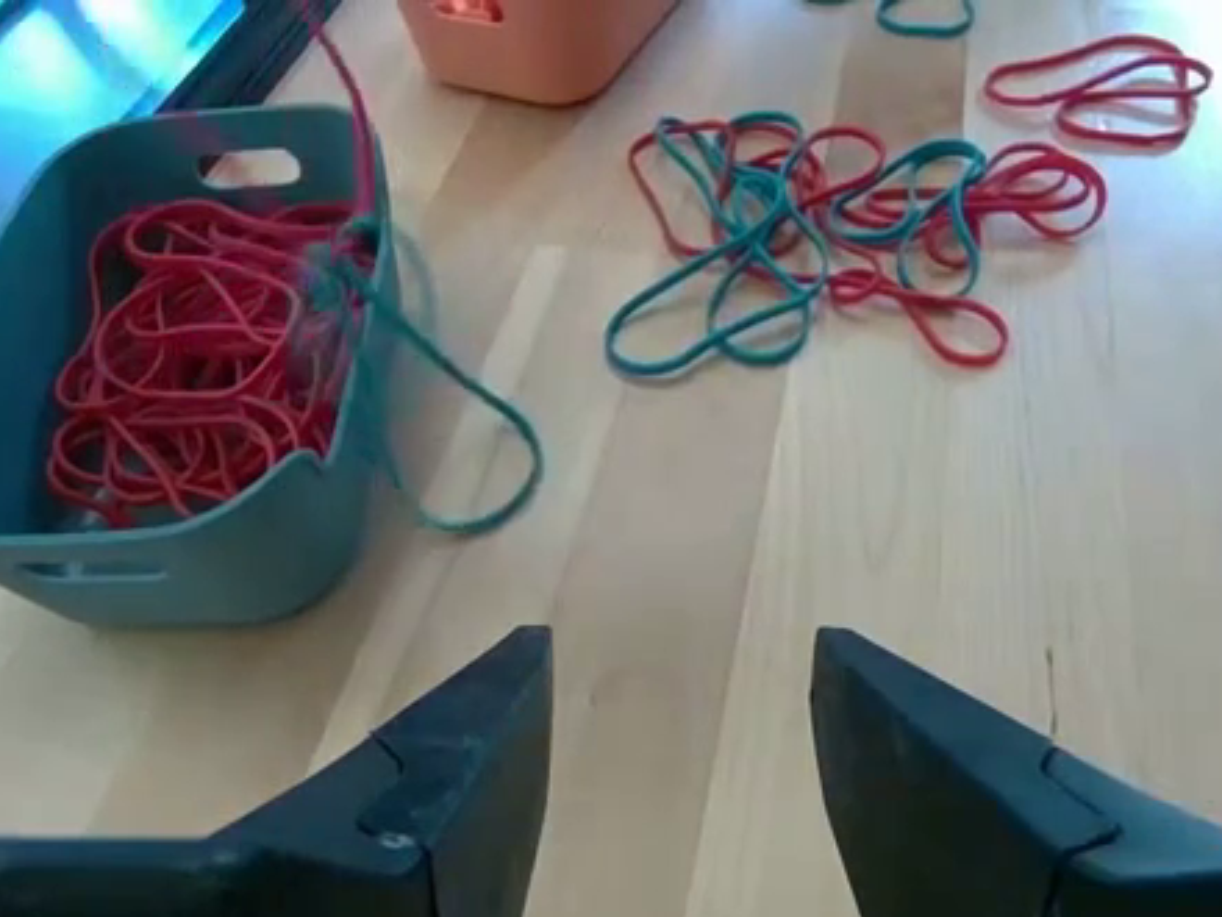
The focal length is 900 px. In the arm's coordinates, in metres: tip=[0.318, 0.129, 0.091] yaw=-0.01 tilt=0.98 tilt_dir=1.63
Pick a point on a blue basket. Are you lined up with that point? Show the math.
Blue basket: at (229, 568)
Where the gripper would land if it went straight down: (707, 879)
Offset right in the picture ≈ -0.104 m
Offset up in the picture ≈ 0.061 m
Picture right, in the arm's axes = (cos(yaw), sin(yaw)) = (cos(-0.01), sin(-0.01)) = (1.000, -0.010)
Picture up, in the arm's axes = (-sin(yaw), cos(yaw)) = (0.010, 1.000)
Move = offset right × picture right + offset up × picture up = -0.104 × (1.000, -0.010) + 0.061 × (0.010, 1.000) = (-0.103, 0.062) m
Target = tip + move = (0.318, 0.129) + (-0.103, 0.062) = (0.215, 0.191) m
Length of the move = √((-0.103)² + 0.062²) = 0.120 m
Lined up (within 0.02 m)? 0.120 ≥ 0.02, so no
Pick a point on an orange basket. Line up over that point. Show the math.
Orange basket: at (531, 51)
Where the gripper would land if it went straight down: (707, 879)
Offset right in the picture ≈ -0.045 m
Offset up in the picture ≈ 0.291 m
Picture right, in the arm's axes = (cos(yaw), sin(yaw)) = (cos(-0.01), sin(-0.01)) = (1.000, -0.010)
Picture up, in the arm's axes = (-sin(yaw), cos(yaw)) = (0.010, 1.000)
Move = offset right × picture right + offset up × picture up = -0.045 × (1.000, -0.010) + 0.291 × (0.010, 1.000) = (-0.042, 0.291) m
Target = tip + move = (0.318, 0.129) + (-0.042, 0.291) = (0.276, 0.420) m
Length of the move = √((-0.042)² + 0.291²) = 0.294 m
Lined up to begin with (within 0.02 m)? 0.294 ≥ 0.02, so no
